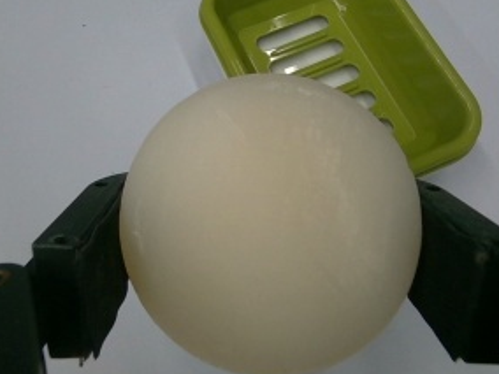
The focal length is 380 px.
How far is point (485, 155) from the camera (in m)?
0.196
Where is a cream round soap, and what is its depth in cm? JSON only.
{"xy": [271, 209], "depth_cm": 6.8}
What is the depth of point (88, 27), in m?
0.232
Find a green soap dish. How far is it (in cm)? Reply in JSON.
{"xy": [306, 16], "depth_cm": 21.1}
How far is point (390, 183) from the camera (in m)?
0.073
